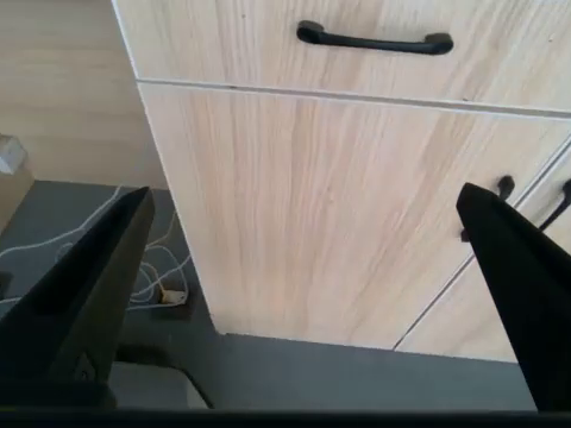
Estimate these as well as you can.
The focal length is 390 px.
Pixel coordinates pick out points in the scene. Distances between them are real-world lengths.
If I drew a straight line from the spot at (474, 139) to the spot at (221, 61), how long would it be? 28.3 cm
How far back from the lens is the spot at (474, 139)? 42.7 cm
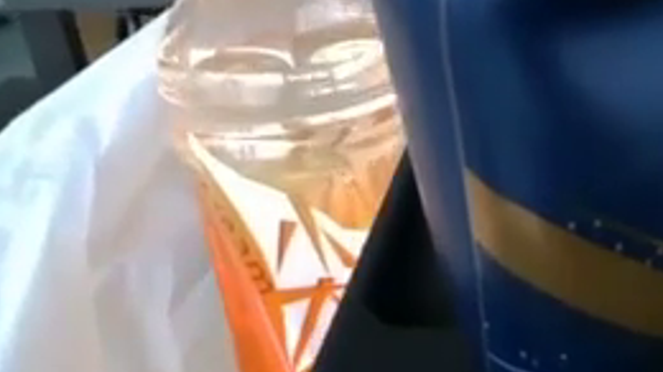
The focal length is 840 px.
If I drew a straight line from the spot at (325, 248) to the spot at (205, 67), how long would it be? 5.0 cm
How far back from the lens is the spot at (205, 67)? 19.6 cm
